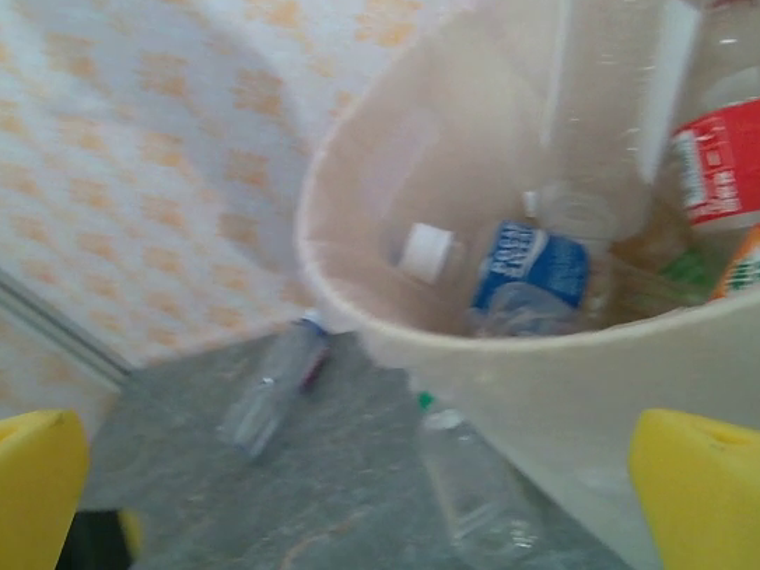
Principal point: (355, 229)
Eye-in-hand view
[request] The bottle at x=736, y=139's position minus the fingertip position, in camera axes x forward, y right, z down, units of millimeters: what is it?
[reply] (132, 158, -73)
